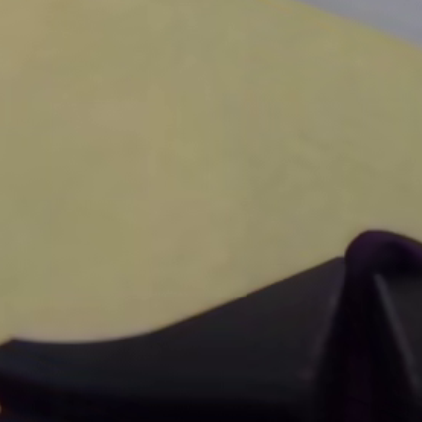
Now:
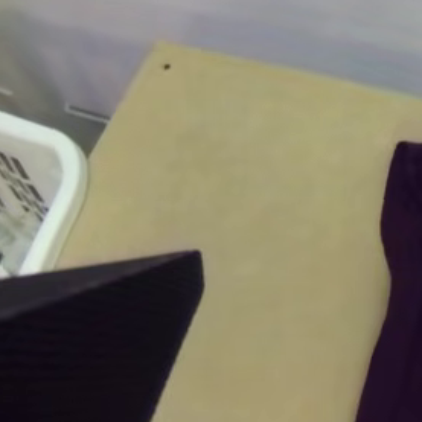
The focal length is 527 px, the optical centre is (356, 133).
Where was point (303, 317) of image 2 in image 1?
[163, 173]
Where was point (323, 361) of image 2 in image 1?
[181, 220]
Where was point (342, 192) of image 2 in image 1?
[216, 66]
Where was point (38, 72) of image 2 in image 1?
out of view
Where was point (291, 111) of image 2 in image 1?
out of view
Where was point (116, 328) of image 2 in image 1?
on the gripper
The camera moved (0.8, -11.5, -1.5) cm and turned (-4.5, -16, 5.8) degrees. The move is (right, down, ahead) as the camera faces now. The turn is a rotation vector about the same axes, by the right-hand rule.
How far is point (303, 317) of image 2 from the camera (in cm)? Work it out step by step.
Same point in image 1: (163, 173)
Lens distortion: too large to triangulate
Depth ~ 33.1 cm
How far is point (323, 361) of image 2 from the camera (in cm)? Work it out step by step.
Same point in image 1: (181, 220)
Lens distortion: too large to triangulate
Depth ~ 31.4 cm
